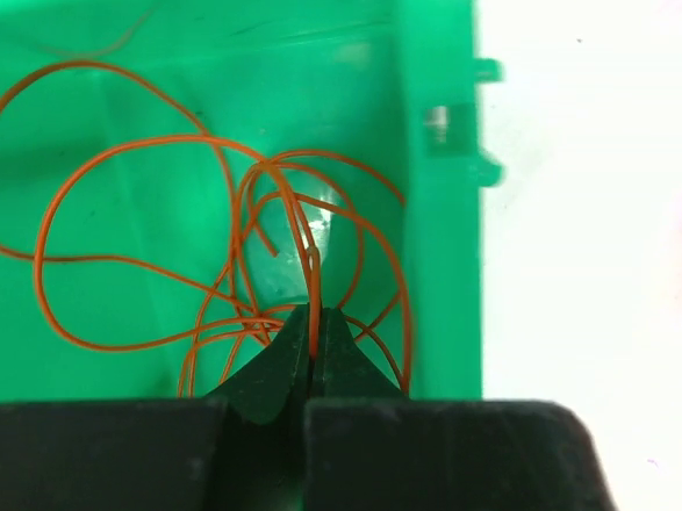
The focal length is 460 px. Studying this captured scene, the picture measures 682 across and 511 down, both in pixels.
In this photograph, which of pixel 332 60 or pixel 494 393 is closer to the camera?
pixel 332 60

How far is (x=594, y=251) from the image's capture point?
142 mm

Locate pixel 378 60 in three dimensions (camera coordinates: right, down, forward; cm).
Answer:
(1.1, -5.9, 13.8)

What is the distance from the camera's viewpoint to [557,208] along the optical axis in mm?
140

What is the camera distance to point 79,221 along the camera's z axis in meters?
0.156

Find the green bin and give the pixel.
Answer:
[439, 211]

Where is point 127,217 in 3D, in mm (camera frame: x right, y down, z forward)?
(-82, -14, 173)

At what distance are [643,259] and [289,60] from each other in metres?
0.127

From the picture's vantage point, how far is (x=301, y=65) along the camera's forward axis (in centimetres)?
14.4

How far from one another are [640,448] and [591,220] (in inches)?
3.56

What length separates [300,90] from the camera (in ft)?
0.479

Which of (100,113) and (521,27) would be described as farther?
(100,113)

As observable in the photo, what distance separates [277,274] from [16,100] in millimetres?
98

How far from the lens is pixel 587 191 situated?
0.137 m

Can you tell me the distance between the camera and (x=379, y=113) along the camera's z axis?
5.64 inches

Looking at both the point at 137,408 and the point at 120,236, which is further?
the point at 120,236

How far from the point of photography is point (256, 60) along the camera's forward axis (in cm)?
14.6

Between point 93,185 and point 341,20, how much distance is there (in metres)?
0.102

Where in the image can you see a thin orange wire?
(171,143)
